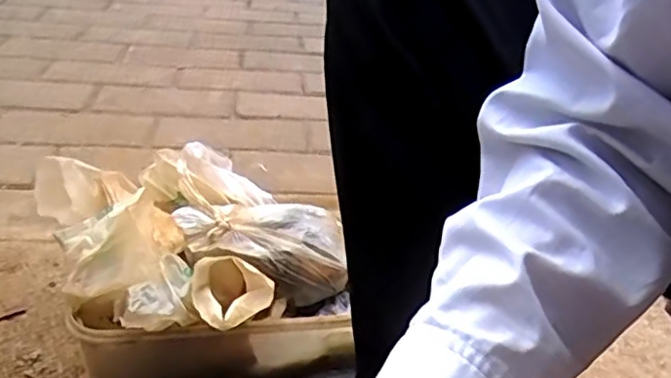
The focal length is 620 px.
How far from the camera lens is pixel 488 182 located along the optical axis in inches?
15.37

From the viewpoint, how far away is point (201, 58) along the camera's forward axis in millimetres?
1404

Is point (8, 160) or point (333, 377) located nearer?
point (333, 377)

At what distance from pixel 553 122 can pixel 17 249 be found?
2.334 ft

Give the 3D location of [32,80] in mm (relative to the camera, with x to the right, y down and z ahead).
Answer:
(-605, -217, 1237)

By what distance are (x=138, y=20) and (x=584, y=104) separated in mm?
1501

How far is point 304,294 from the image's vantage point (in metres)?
0.66

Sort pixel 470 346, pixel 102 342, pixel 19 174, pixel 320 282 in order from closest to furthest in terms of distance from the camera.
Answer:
pixel 470 346 < pixel 102 342 < pixel 320 282 < pixel 19 174

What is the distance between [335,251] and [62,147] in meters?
0.60

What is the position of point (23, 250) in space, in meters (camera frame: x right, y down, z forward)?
(-0.400, 0.079, 0.795)

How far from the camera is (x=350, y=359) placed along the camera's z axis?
640 mm

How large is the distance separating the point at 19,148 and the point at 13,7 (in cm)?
77.3

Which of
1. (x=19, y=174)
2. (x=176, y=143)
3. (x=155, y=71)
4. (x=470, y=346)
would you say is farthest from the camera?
(x=155, y=71)

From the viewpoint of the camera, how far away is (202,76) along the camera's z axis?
4.306 ft

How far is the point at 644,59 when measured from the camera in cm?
29.3

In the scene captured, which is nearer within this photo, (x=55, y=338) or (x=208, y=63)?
(x=55, y=338)

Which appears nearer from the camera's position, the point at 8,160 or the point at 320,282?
the point at 320,282

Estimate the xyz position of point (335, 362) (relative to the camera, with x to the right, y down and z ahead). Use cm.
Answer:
(0.1, 18.0, 63.9)

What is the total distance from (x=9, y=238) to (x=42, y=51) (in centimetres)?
68.2

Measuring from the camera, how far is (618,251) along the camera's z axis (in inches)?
12.17

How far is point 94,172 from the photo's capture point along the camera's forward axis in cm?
66.2

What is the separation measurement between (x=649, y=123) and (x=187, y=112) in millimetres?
1010

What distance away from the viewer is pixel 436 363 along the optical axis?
0.945ft
